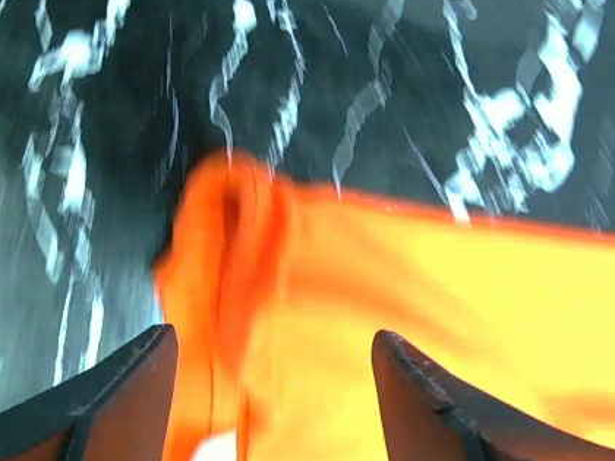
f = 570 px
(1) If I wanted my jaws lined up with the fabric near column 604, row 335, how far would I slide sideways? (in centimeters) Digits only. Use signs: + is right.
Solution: 16.7
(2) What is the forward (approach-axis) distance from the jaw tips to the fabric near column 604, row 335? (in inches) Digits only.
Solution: 3.2
